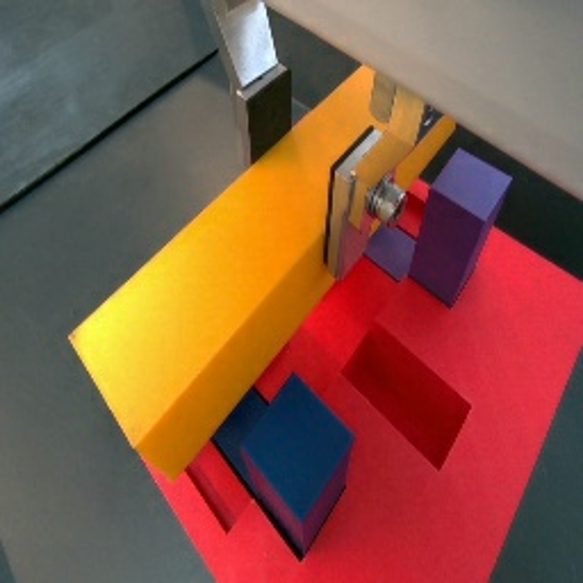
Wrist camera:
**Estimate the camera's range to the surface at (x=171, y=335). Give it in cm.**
The surface at (x=171, y=335) sits about 10.7 cm away.

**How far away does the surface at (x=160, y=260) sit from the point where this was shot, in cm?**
12.0 cm.

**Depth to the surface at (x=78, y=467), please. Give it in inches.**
The surface at (x=78, y=467) sits about 9.4 in away.

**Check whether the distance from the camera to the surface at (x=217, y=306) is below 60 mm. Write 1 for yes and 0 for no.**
0

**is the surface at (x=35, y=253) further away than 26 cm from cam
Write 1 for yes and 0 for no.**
1

